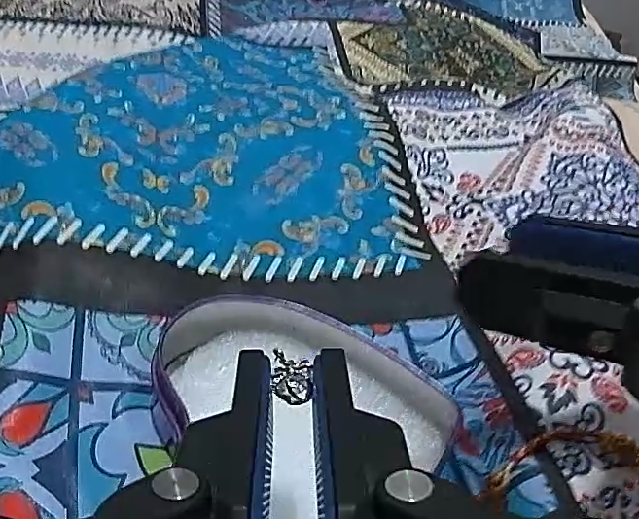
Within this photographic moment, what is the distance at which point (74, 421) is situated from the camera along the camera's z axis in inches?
7.34

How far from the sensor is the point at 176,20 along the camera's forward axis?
1.639 feet

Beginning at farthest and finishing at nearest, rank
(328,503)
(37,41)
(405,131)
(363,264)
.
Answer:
1. (37,41)
2. (405,131)
3. (363,264)
4. (328,503)

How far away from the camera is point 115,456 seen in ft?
0.601

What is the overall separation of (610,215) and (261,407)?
228mm

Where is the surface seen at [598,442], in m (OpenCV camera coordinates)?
(0.097, 0.065, 0.185)

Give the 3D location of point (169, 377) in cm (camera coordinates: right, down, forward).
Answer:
(-4.9, 3.9, 19.1)

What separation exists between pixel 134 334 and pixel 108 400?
1.14 inches

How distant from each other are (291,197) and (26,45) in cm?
33.0

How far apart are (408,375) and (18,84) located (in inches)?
15.99

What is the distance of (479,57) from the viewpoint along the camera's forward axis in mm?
510

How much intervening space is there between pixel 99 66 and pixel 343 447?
29.0cm

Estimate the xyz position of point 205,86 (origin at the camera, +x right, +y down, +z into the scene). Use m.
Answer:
(-0.068, -0.103, 0.342)

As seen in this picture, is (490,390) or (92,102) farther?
(92,102)

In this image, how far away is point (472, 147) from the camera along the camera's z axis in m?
0.347

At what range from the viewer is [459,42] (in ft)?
1.689

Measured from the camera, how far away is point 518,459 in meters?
0.180

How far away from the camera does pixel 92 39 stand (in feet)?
1.551

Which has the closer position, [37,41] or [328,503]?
[328,503]

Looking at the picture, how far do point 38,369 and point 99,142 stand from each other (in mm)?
122

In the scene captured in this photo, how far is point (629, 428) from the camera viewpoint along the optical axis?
19.1cm

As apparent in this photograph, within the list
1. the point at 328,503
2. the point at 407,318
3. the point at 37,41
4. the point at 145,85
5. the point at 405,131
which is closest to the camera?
the point at 328,503

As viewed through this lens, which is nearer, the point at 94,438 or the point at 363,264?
the point at 94,438
